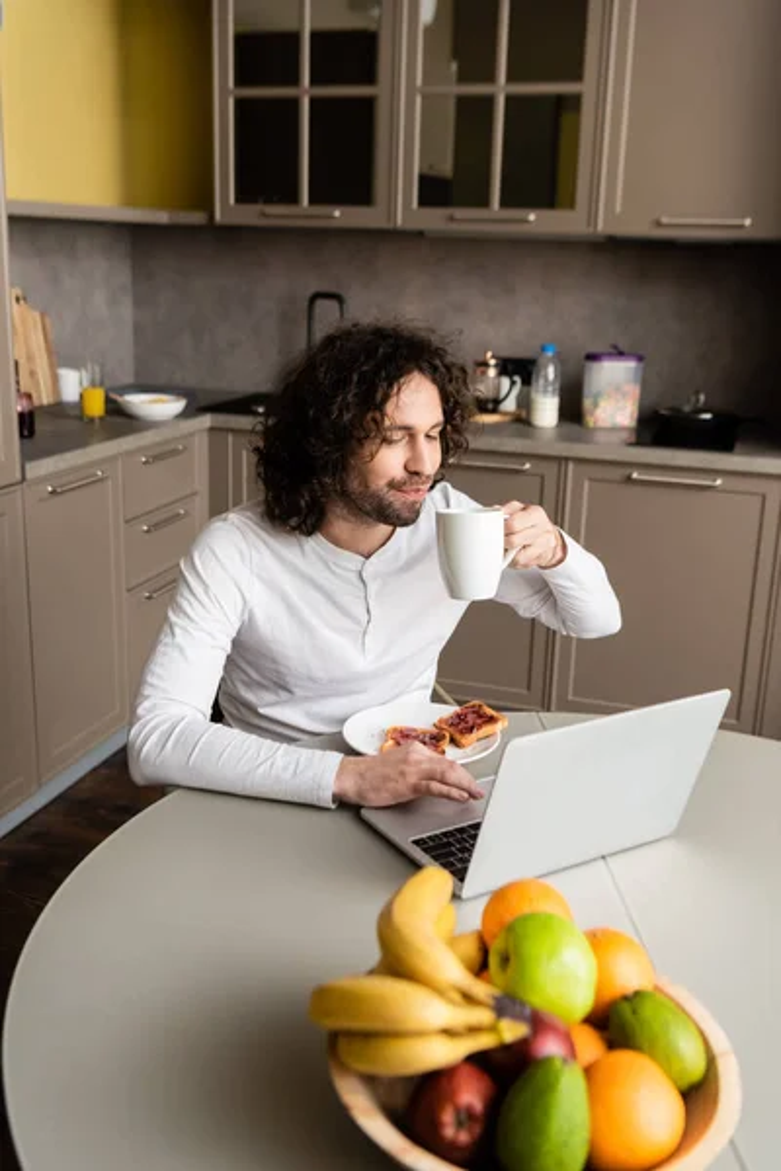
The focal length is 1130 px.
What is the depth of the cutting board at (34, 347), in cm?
337.5
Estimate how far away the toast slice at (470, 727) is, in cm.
140.3
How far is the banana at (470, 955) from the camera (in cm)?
80.0
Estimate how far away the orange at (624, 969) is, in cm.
79.6
